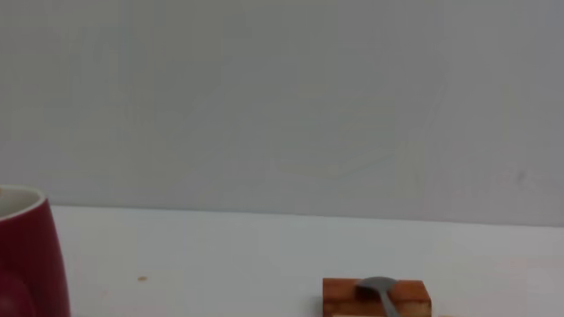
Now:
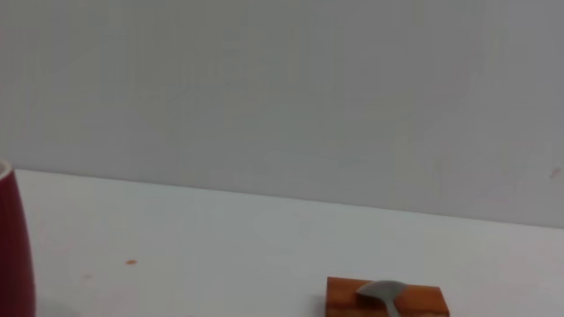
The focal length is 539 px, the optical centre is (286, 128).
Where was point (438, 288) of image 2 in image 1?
[421, 282]
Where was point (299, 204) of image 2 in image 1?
[291, 216]
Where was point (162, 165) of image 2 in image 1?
[159, 188]
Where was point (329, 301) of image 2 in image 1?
[325, 298]
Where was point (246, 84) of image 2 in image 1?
[235, 108]
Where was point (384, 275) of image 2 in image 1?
[373, 274]
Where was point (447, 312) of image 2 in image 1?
[429, 301]
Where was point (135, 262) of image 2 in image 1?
[145, 278]
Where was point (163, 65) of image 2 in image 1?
[156, 95]
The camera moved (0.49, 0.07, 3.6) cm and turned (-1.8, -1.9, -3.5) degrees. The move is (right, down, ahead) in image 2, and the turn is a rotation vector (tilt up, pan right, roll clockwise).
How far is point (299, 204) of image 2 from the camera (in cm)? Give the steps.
Match in image 1: (291, 216)
Lens distortion: small
Without the rotation = (291, 216) rotated by (1.8, 1.9, 3.5) degrees = (304, 199)
Disparity in x = 304 - 299 = 5 px, too small to triangulate
Estimated depth ~ 46.5 cm
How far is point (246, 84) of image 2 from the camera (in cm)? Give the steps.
Match in image 1: (235, 108)
Lens distortion: small
Without the rotation = (235, 108) rotated by (1.8, 1.9, 3.5) degrees = (255, 89)
Disparity in x = 255 - 246 = 9 px, too small to triangulate
Estimated depth ~ 45.8 cm
